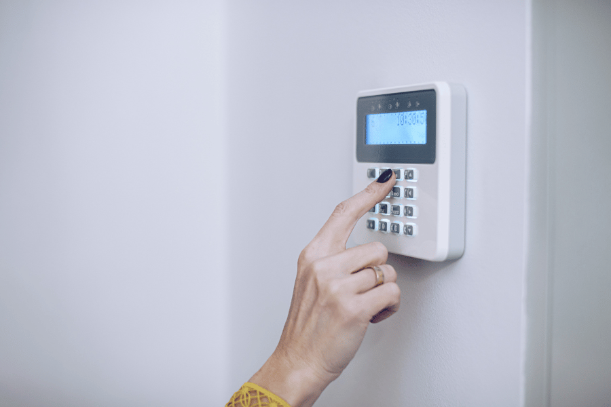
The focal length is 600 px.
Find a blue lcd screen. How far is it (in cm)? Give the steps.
Position in the image: (396, 128)
Endpoints: (365, 130), (426, 126)
Span in the image = √((426 - 365)² + (130 - 126)²) = 61 px
Actual span ≈ 5.3 cm
Depth = focal length · actual span / span in the image = 600 · 5.3 / 61 = 52.1 cm
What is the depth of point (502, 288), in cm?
47.4
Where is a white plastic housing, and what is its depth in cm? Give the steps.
Position in the image: (428, 184)
Endpoints: (416, 257), (445, 82)
Span in the image = √((445 - 416)² + (257 - 82)²) = 177 px
Actual span ≈ 14.6 cm
Depth = focal length · actual span / span in the image = 600 · 14.6 / 177 = 49.5 cm
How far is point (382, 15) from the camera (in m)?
0.576
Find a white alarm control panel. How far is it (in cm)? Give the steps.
Position in the image: (416, 166)
Endpoints: (409, 86), (419, 257)
Span in the image = √((419 - 409)² + (257 - 86)²) = 171 px
Actual span ≈ 14.5 cm
Depth = focal length · actual span / span in the image = 600 · 14.5 / 171 = 50.9 cm
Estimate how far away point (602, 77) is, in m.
0.450
